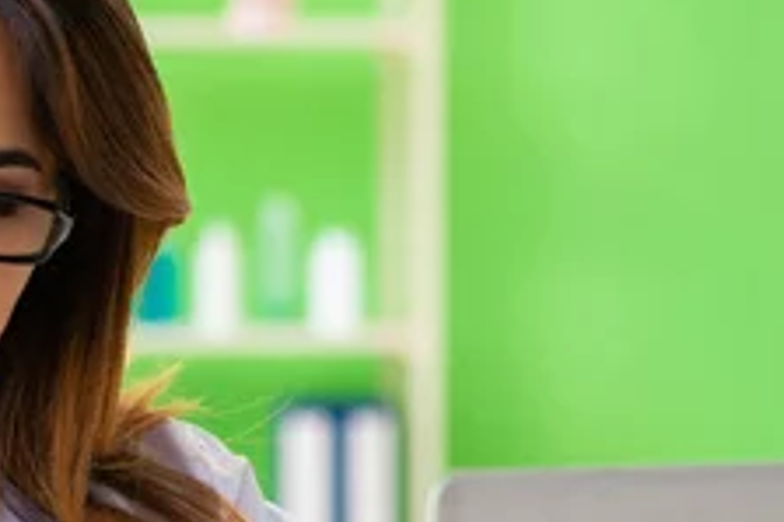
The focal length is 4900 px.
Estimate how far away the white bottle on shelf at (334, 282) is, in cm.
485.9
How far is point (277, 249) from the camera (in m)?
4.914
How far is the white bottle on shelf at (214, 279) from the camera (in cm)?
484.8
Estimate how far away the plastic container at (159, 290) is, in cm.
485.2
